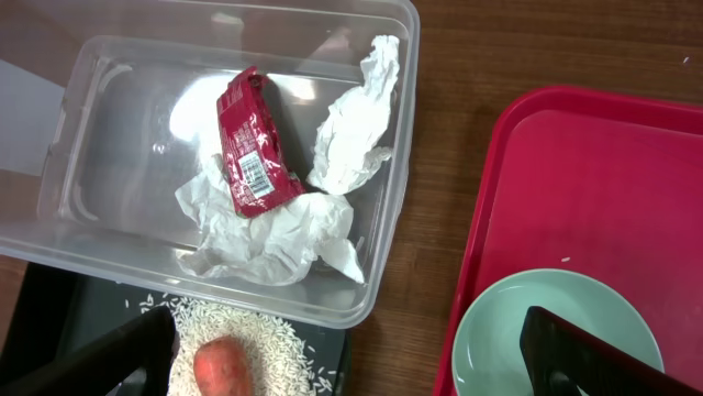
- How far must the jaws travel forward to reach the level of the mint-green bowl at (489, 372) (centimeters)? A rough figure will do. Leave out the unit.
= 11
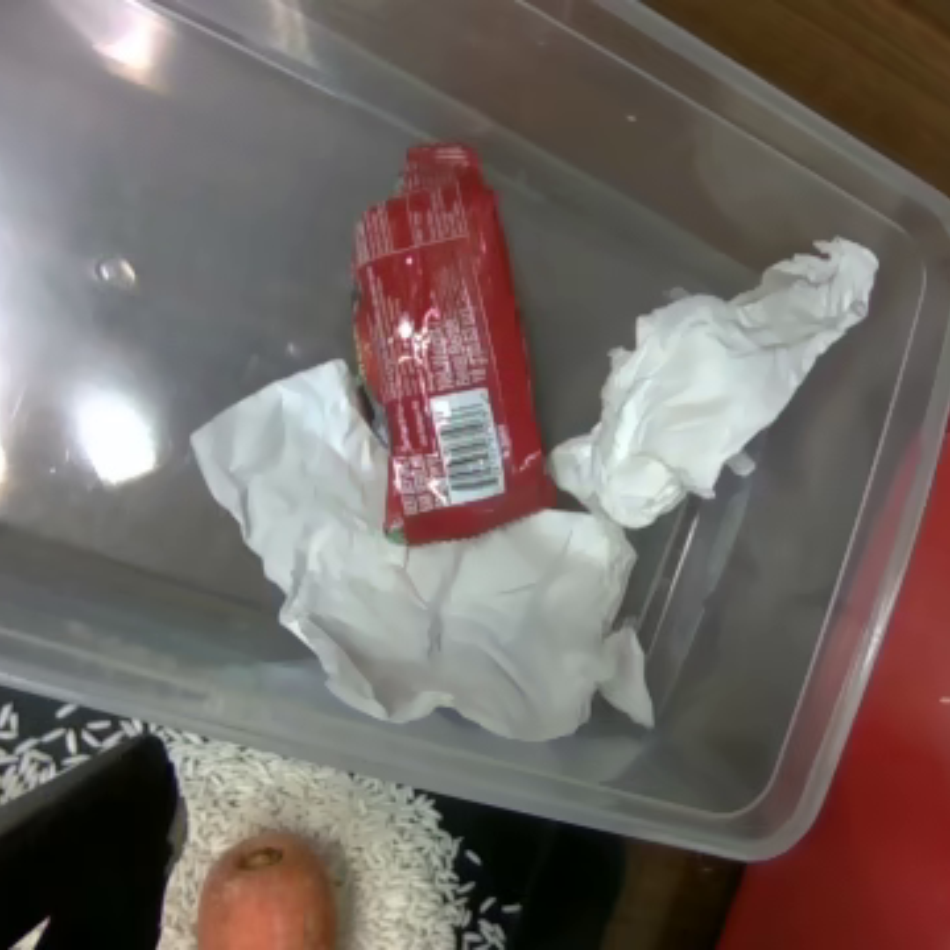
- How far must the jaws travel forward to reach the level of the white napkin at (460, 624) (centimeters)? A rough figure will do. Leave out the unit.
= 14
